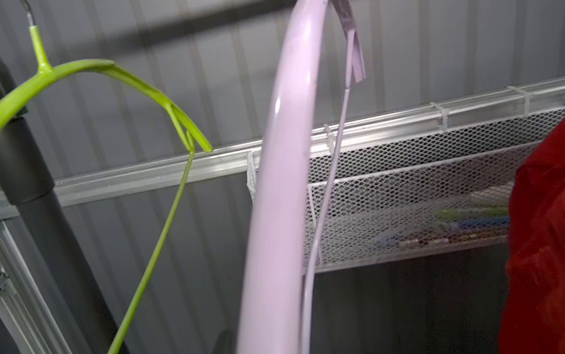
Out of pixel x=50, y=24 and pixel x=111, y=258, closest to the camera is pixel x=50, y=24.
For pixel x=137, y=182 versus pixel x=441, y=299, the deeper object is pixel x=441, y=299.
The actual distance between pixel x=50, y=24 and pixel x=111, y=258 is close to 33.2 cm.
